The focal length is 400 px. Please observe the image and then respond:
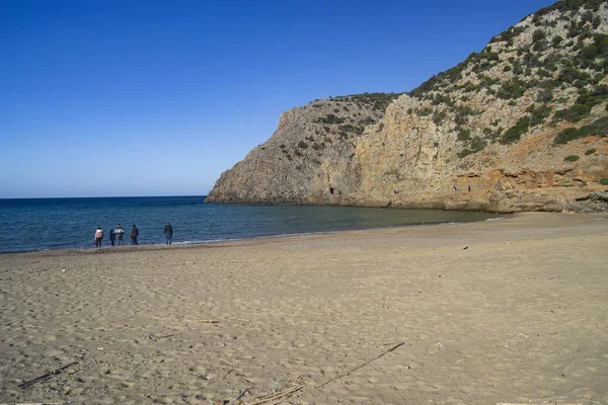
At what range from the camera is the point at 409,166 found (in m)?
57.7

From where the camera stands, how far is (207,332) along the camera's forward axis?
7008 millimetres

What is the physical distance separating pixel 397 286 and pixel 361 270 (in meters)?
2.34

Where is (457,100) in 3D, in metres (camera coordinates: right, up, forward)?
(21.82, 14.47, 56.28)

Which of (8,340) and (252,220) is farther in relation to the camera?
(252,220)

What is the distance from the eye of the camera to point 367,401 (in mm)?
4477

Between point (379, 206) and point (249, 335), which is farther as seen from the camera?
point (379, 206)

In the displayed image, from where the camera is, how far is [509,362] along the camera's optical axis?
5.41 meters

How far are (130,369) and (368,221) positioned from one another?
3464cm

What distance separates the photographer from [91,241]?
27.8 metres

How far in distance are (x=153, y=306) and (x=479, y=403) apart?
699cm

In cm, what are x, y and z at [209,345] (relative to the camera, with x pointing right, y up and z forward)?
(-152, -230, 636)

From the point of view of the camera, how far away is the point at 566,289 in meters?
8.96

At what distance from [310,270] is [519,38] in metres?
62.7

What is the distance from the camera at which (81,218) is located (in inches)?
2108

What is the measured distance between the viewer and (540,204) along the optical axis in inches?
1443

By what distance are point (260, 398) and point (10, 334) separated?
5.18 metres

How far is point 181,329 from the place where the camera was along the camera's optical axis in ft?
23.6

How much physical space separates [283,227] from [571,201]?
24831 millimetres

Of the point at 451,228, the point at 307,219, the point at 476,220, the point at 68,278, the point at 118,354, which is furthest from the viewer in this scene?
the point at 307,219

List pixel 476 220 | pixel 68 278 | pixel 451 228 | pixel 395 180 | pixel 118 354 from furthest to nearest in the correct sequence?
pixel 395 180
pixel 476 220
pixel 451 228
pixel 68 278
pixel 118 354

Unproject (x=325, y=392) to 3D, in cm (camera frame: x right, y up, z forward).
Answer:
(26, -225, 470)

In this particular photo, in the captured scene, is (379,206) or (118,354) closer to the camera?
(118,354)
